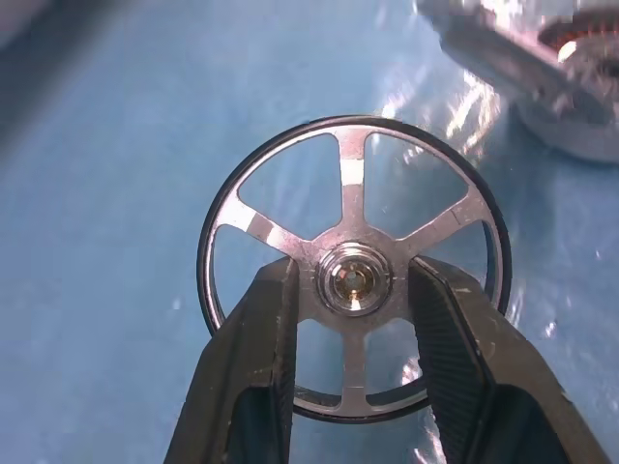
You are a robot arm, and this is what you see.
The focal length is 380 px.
nearer of the point at [413, 68] and the point at [599, 157]:
point at [599, 157]
the point at [104, 42] z-depth (mm):
357
the point at [185, 92] camera depth (mm):
300
estimated 3D distance, the point at [413, 68] to the point at [185, 92] (mm):
174
estimated depth of the point at [560, 273] (mm):
181
